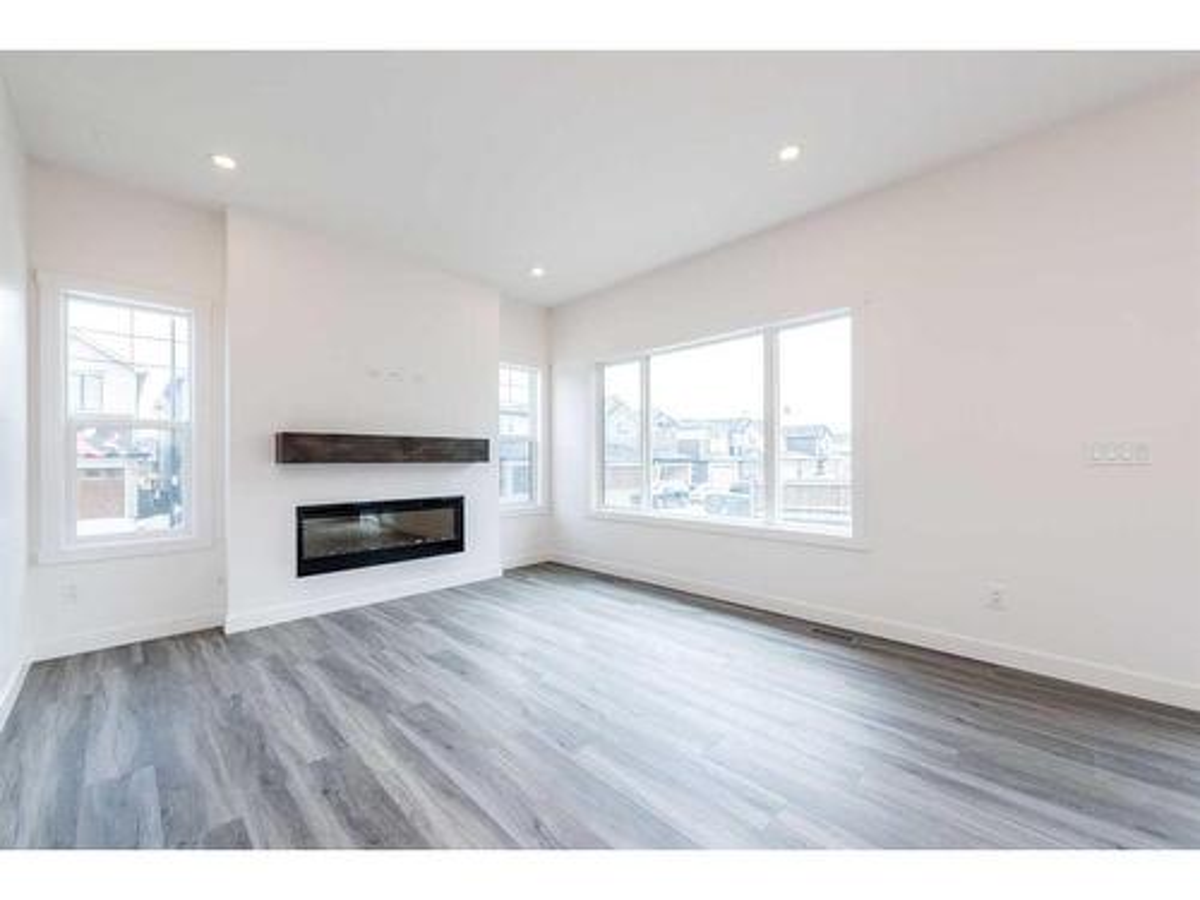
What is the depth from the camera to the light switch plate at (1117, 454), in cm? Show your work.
Opposite edges: (1085, 453), (1149, 453)
Real size across the view ≈ 32.2 cm
Size in pixels = 1149 - 1085 = 64 px
Focal length ≈ 510 px
Distance = focal length × real size / size in pixels = 510 × 32.2 / 64 = 256.6 cm
